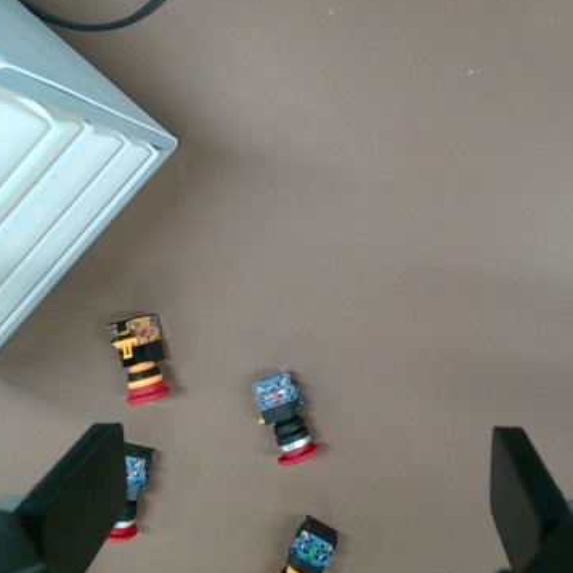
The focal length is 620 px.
Give the pixel coordinates of any red-capped push-buttons.
Answer: [281, 414]
